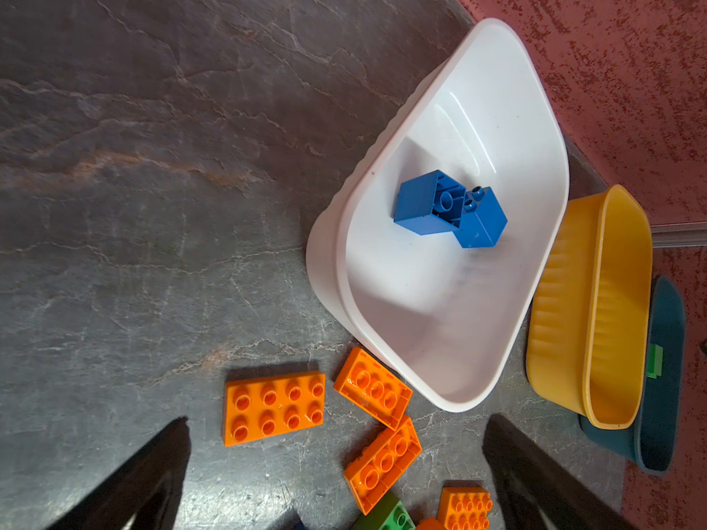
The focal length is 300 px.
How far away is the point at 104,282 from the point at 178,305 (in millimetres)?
35

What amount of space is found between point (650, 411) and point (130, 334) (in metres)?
0.690

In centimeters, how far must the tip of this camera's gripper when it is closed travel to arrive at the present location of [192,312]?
11.4

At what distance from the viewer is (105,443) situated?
143 millimetres

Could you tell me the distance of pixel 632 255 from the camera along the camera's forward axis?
1.367ft

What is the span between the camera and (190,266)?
164 mm

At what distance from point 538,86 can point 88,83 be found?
0.304 meters

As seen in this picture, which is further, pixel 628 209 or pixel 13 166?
pixel 628 209

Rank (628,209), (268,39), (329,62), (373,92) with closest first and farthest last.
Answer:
1. (268,39)
2. (329,62)
3. (373,92)
4. (628,209)

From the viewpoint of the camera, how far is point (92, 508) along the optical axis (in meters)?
0.060

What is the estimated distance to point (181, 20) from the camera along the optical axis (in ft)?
0.529

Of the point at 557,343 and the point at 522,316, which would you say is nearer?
the point at 522,316

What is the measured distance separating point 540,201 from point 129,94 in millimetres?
319

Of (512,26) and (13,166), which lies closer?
(13,166)

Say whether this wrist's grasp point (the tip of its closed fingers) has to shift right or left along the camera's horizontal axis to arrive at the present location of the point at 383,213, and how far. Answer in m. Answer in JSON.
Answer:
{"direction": "right", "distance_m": 0.029}

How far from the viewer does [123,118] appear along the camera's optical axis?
0.481ft

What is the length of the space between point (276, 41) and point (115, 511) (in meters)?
0.228

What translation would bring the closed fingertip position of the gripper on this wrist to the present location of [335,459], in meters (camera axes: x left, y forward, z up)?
(0.008, 0.124, -0.082)

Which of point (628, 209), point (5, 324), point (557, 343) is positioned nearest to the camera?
point (5, 324)

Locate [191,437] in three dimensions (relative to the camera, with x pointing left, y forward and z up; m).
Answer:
(0.092, 0.165, -0.091)

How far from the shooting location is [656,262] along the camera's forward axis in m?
0.652

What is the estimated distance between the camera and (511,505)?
8.5 centimetres

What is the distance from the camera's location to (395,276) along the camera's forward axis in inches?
9.69

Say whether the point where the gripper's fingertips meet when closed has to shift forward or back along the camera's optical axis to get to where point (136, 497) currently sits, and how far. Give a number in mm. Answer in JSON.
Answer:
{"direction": "back", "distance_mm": 27}

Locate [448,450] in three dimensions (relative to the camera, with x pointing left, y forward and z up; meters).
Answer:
(-0.089, 0.288, -0.163)

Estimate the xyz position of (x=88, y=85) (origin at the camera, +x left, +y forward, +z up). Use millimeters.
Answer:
(130, 139, 83)

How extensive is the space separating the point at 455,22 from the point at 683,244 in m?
0.665
